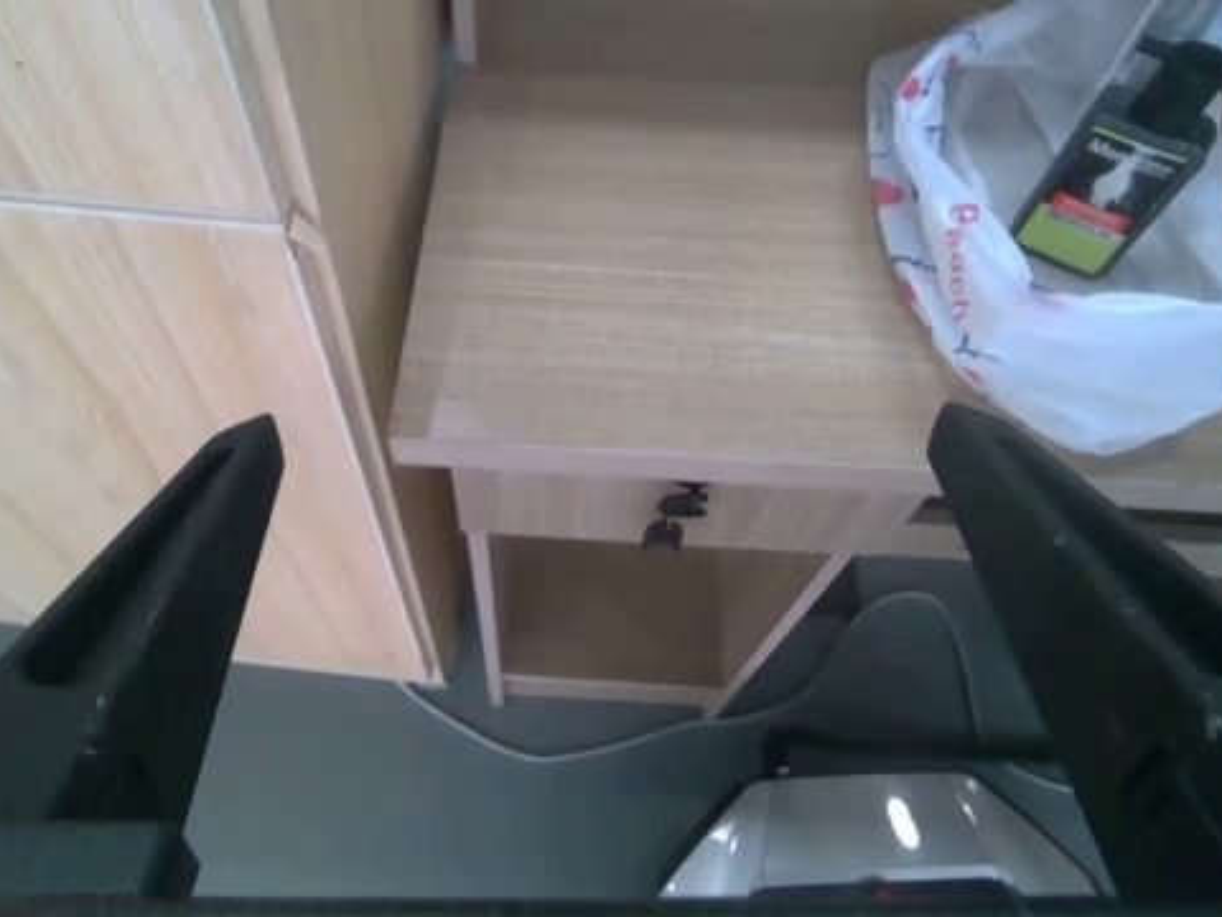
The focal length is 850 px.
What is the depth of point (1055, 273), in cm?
52.5
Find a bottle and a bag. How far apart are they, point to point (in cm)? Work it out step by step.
Bottle: pixel (1126, 164), depth ~ 46.0 cm
Bag: pixel (1103, 357), depth ~ 40.4 cm
Gap in the image plane ~ 12.6 cm
Depth gap = 46.0 - 40.4 = 5.6 cm
Total distance = sqrt(gap in the image plane**2 + depth gap**2) = sqrt(12.6**2 + 5.6**2) = 13.8 cm
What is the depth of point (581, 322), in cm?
49.7
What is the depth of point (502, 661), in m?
0.977
